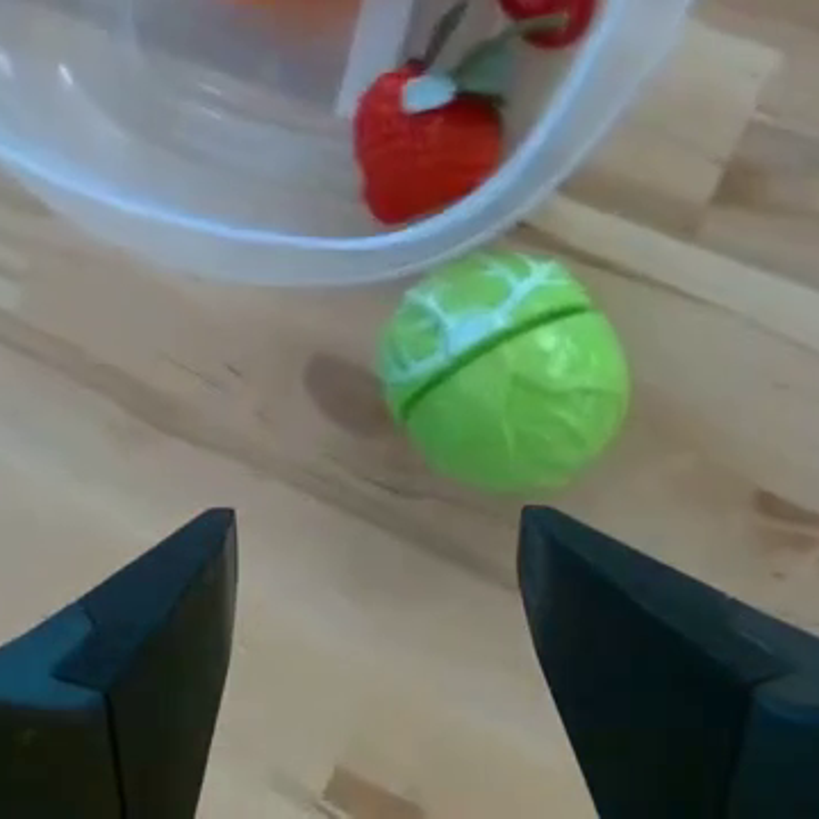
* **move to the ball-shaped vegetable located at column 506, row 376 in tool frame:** right 0.026m, then up 0.012m, then forward 0.041m
